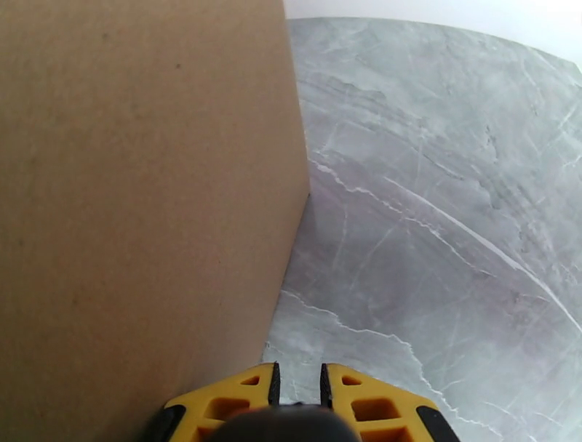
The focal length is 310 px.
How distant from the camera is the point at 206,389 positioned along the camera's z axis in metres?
0.07

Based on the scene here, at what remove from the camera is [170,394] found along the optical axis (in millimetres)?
67

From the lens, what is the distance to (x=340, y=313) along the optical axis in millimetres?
181

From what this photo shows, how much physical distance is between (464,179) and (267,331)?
173 mm

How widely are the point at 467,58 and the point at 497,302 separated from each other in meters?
0.24

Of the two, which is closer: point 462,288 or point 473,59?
point 462,288

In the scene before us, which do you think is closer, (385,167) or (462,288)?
(462,288)

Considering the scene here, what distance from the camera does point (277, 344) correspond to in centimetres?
17.8

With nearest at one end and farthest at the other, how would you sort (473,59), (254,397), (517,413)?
(254,397) → (517,413) → (473,59)

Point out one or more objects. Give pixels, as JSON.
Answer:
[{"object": "box wall", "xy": [146, 203]}]

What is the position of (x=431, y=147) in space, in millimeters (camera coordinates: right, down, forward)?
(100, -56, 213)

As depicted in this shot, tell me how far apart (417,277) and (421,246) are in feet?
0.07

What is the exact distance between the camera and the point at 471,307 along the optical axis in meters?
0.17

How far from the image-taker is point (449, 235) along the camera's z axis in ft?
0.62

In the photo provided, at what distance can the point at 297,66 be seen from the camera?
0.826 ft

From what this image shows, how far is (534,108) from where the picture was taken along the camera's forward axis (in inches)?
8.65

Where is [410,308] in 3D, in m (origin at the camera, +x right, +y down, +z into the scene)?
(0.069, 0.054, 0.177)

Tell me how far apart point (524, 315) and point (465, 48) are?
0.27m
